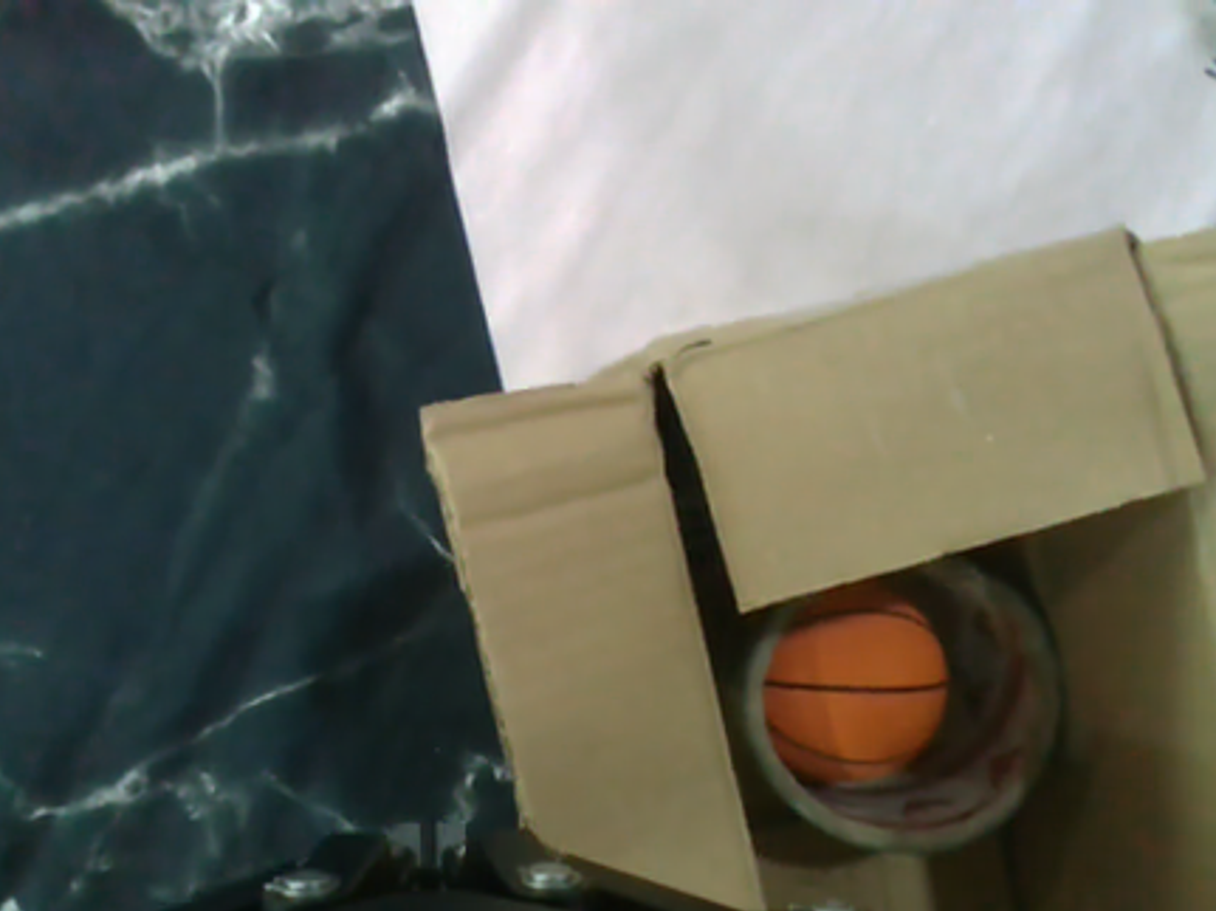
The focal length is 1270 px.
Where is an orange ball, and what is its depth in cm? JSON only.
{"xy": [859, 675], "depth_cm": 35.8}
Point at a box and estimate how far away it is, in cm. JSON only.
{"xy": [1002, 410], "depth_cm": 28.0}
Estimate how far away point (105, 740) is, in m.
0.413
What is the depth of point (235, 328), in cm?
41.2
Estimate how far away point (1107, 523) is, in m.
0.316
